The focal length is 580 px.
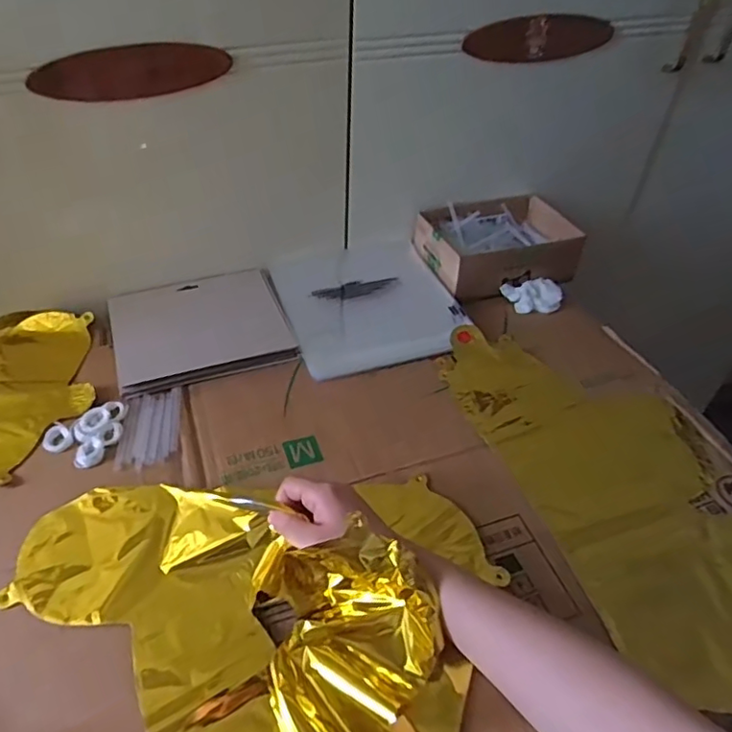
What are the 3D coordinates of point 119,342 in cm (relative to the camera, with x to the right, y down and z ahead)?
(-28.2, -2.8, 64.0)

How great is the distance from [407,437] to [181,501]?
22.9cm

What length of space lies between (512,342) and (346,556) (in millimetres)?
366

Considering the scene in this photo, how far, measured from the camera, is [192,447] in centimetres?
55.8

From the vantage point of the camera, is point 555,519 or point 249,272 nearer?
point 555,519

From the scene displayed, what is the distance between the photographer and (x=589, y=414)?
0.619 meters

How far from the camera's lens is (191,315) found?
2.247ft

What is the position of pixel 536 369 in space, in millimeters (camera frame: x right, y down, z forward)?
(187, 3, 652)

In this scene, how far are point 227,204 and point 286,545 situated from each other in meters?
0.430

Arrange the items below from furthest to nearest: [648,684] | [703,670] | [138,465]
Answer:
[138,465] > [703,670] > [648,684]

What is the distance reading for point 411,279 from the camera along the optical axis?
0.773 meters

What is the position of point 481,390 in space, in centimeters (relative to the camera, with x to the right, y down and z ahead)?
(12.3, 2.6, 63.6)

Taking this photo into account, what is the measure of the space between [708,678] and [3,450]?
63.1 centimetres

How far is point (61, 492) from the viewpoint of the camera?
1.669ft

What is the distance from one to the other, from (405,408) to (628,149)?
21.33 inches

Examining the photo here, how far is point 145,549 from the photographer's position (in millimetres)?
469

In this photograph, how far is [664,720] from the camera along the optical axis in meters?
0.366

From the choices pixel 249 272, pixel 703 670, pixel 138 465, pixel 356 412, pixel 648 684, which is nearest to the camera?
pixel 648 684

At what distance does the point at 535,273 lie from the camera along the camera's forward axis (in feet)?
2.567

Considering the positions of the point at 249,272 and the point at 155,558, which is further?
the point at 249,272

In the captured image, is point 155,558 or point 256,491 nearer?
point 155,558

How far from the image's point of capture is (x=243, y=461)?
55.1 centimetres

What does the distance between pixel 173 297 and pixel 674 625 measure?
23.72 inches
